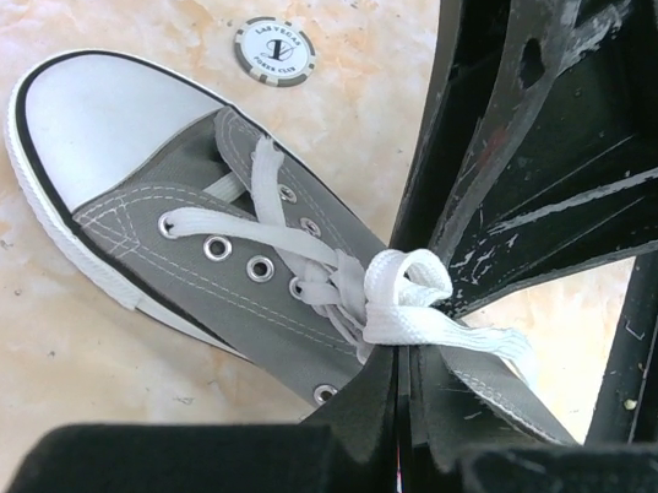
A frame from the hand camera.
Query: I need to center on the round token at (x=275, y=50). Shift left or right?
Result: Looks like left.
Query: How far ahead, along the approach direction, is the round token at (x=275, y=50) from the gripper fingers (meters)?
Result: Roughly 0.173 m.
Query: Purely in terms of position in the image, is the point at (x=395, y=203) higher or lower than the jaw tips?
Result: In the image, the point at (x=395, y=203) appears higher than the jaw tips.
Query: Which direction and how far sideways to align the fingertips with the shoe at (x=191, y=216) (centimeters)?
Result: Close to 7.0 cm to the left.
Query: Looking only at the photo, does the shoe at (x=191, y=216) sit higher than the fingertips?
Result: Yes.
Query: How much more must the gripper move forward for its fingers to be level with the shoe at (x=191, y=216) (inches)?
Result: Roughly 1.6 in ahead of the tips.
